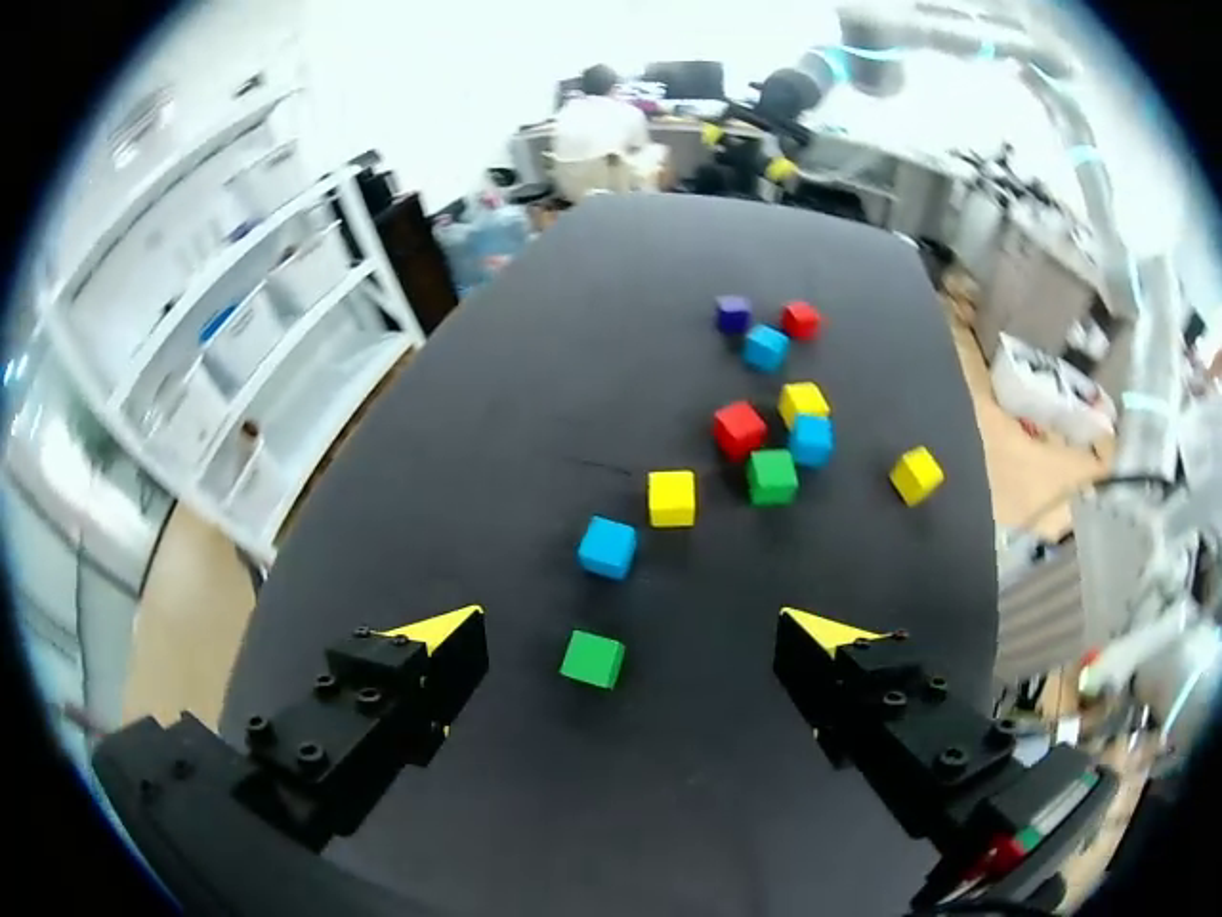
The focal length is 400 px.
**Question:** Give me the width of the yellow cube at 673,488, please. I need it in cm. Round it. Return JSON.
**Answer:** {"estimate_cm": 3}

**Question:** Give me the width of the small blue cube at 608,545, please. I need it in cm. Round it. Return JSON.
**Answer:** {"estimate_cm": 3}

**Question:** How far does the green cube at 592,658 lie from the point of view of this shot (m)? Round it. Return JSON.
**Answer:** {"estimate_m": 0.23}

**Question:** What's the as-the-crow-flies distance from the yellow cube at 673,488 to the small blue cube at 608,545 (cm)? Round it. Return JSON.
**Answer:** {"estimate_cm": 6}

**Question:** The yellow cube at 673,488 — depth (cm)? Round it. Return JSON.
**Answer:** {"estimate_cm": 29}

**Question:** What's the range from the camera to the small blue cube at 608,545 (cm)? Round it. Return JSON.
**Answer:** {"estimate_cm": 27}

